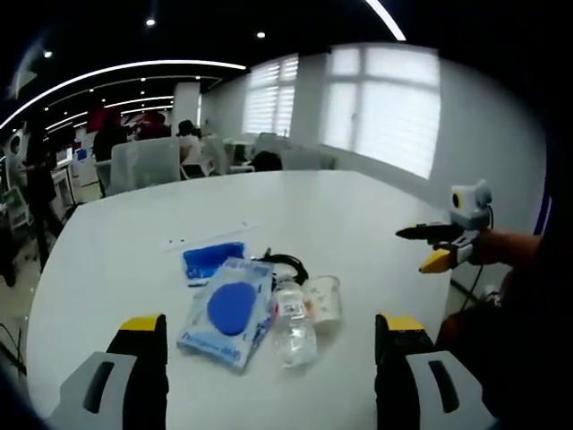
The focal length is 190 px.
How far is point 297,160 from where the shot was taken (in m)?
1.93

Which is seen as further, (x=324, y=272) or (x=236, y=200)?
(x=236, y=200)

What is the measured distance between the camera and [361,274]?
1.356 feet

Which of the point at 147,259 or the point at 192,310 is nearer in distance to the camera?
the point at 192,310

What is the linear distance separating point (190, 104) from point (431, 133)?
20.078ft

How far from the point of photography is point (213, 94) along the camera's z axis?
16.002 feet

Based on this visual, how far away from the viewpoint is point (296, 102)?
9.368 feet

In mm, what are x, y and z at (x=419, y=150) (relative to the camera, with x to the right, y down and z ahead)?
(1552, -838, 1590)

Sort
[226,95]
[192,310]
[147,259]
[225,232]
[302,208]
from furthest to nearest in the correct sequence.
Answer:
1. [226,95]
2. [302,208]
3. [225,232]
4. [147,259]
5. [192,310]

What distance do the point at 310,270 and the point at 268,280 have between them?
0.11m

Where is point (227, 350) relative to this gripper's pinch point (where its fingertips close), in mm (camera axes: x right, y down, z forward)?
(-78, 138, 110)

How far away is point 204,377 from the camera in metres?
0.20

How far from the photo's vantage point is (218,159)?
86.27 inches

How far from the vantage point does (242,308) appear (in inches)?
12.00

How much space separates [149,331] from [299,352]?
230 mm

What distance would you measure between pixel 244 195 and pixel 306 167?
1.38m

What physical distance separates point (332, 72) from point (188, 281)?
3229 millimetres

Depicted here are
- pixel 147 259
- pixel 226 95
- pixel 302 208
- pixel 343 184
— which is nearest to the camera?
pixel 147 259

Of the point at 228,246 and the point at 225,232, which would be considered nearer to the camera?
the point at 228,246

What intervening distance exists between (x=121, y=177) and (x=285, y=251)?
110.0 cm

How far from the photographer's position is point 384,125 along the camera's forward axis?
73.11 inches

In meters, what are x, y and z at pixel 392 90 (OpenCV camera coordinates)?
(1.385, -1.684, 1.598)

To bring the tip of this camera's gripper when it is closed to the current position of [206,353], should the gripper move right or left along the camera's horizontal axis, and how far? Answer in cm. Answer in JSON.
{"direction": "left", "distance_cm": 11.3}

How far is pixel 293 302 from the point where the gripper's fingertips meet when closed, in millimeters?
173

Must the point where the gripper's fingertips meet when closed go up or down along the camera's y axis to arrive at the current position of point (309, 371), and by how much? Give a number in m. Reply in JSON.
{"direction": "down", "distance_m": 0.167}

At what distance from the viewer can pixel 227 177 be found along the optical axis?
39.67 inches

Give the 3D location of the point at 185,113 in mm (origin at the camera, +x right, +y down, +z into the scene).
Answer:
(-2944, -3476, 4594)
